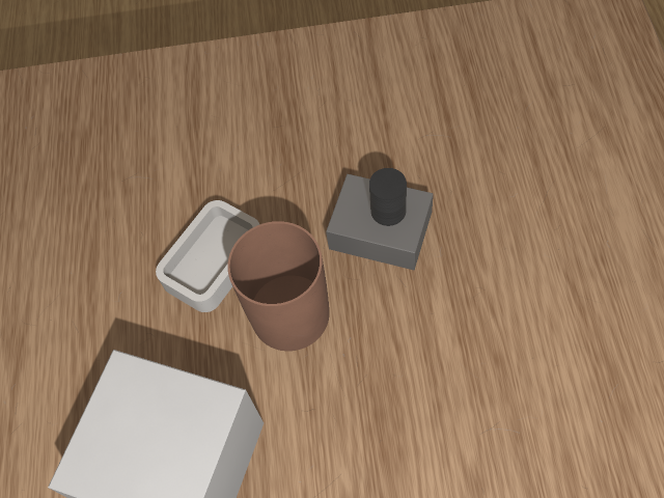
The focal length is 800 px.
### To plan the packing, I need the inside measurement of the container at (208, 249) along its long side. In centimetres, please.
6.1 cm

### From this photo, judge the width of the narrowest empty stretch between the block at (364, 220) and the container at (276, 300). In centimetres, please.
2.7 cm

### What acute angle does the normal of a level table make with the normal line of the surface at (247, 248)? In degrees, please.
90 deg

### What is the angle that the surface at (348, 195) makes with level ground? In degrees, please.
0 deg

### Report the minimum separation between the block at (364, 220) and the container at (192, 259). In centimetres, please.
4.6 cm

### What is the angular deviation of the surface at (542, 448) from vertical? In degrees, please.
90 deg

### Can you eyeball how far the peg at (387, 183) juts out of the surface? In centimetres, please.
3.4 cm

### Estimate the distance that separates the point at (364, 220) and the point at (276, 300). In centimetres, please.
7.9 cm

